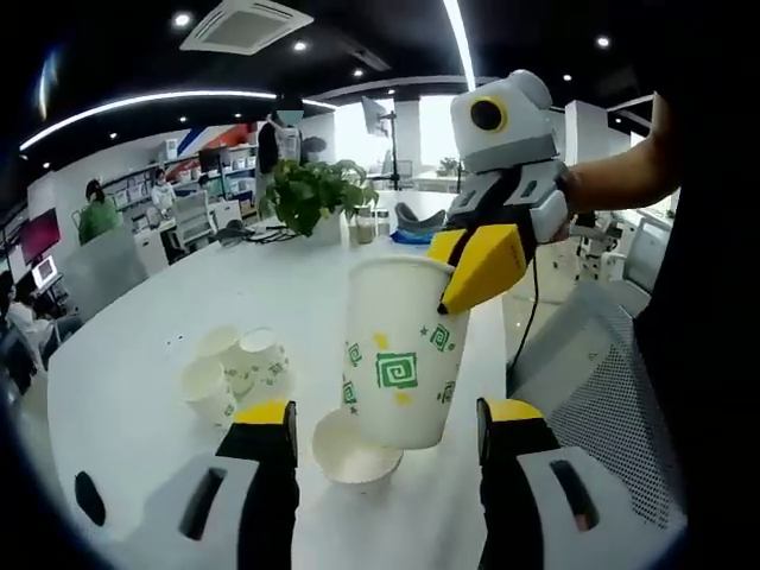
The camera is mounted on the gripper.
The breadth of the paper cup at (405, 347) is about 5.2 cm.
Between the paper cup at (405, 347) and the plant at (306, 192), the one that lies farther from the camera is the plant.
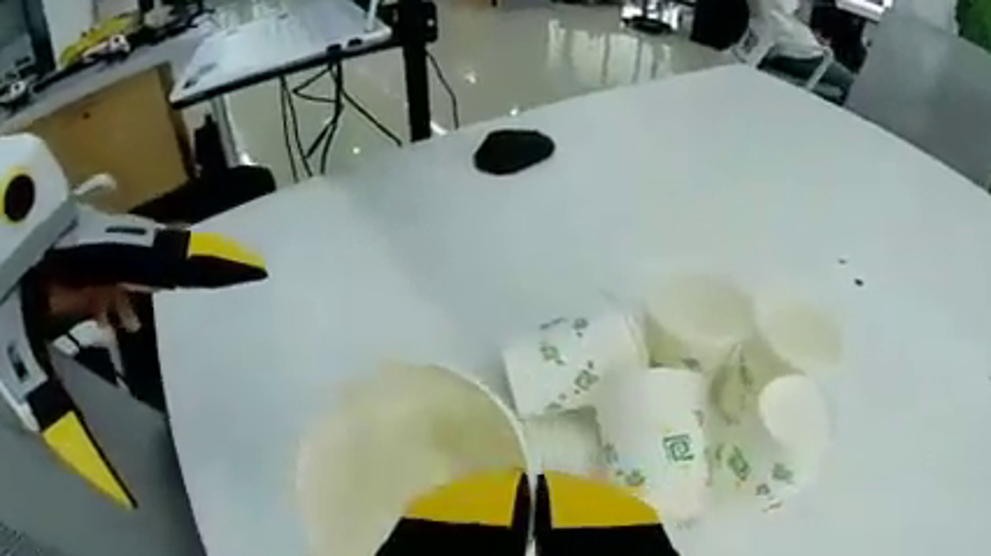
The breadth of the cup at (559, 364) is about 5.7 cm.
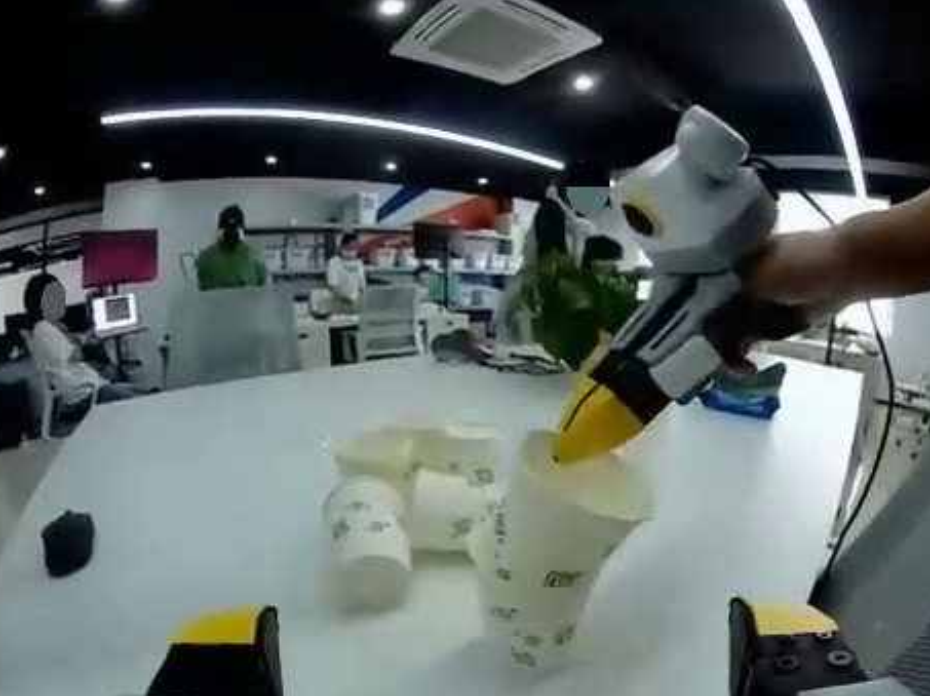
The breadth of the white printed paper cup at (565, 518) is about 6.1 cm.
